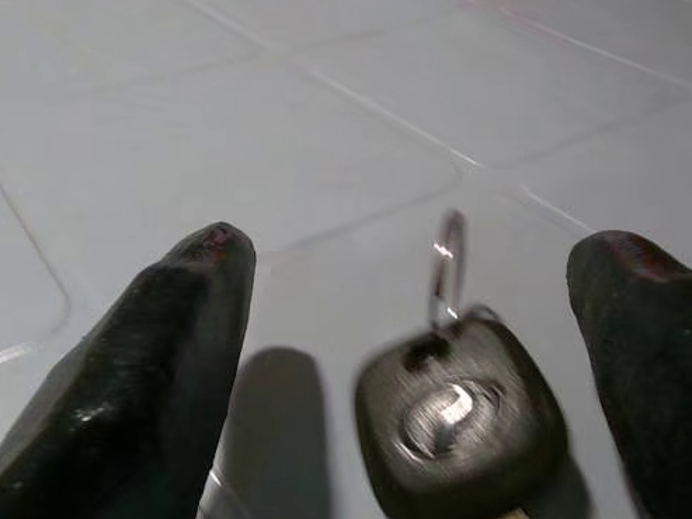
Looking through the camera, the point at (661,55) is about 24.4 centimeters away.
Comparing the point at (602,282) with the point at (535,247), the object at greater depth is the point at (535,247).
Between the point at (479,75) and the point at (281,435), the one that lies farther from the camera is the point at (479,75).
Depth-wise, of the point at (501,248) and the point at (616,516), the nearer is the point at (616,516).
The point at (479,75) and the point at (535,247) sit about 10.4 centimeters from each other.
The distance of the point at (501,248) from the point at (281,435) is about 7.3 centimeters.
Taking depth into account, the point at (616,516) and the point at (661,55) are 22.3 centimeters apart.
